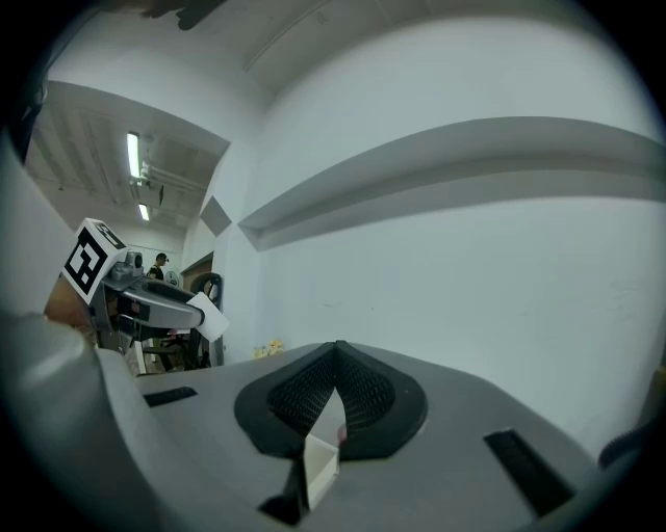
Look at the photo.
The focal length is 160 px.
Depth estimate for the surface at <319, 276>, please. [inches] Roughly 24.3 inches
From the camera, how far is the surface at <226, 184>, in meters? Roughly 0.784 meters
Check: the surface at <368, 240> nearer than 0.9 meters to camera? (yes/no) Yes
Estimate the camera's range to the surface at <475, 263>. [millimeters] Roughly 326 millimeters
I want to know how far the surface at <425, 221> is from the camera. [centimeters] Roughly 41.5 centimeters
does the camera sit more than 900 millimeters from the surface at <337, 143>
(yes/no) No
